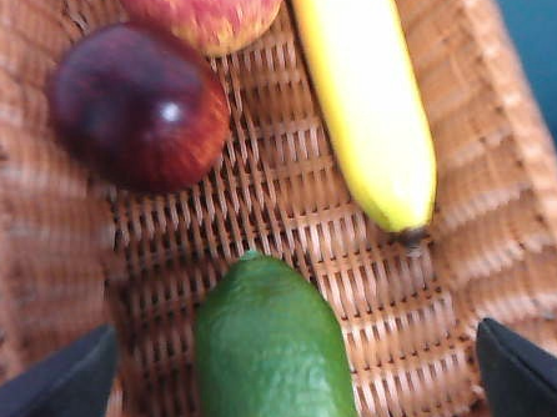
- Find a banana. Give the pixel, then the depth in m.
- (364,63), 0.221 meters
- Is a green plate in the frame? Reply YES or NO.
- NO
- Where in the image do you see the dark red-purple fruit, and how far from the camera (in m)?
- (140,105), 0.190 meters
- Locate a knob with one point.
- not found
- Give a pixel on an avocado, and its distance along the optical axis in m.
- (274,383), 0.174 meters
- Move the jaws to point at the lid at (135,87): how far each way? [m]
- lid not visible
